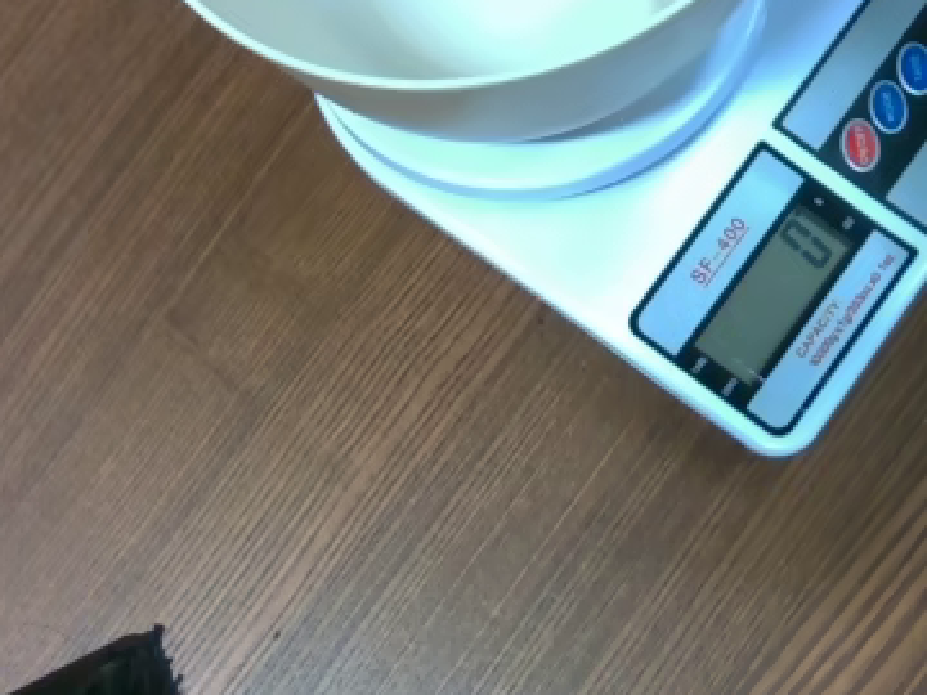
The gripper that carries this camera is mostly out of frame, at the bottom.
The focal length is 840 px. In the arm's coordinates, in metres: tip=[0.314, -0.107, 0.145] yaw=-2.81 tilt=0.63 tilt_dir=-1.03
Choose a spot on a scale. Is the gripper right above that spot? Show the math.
Scale: pixel (727, 225)
Where the gripper would land: (657, 586)
Offset right in the image ≈ 0.022 m
Offset up in the image ≈ 0.104 m
Image right, in the arm's axes = (cos(yaw), sin(yaw)) = (cos(-2.81), sin(-2.81)) = (-0.946, -0.326)
Image up, in the arm's axes = (-sin(yaw), cos(yaw)) = (0.326, -0.946)
Move = offset right × image right + offset up × image up = 0.022 × (-0.946, -0.326) + 0.104 × (0.326, -0.946) = (0.013, -0.106) m
Target = tip + move = (0.314, -0.107) + (0.013, -0.106) = (0.327, -0.213) m
Distance to move = √(0.013² + (-0.106)²) = 0.107 m
Lined up (within 0.02 m)? 0.107 ≥ 0.02, so no
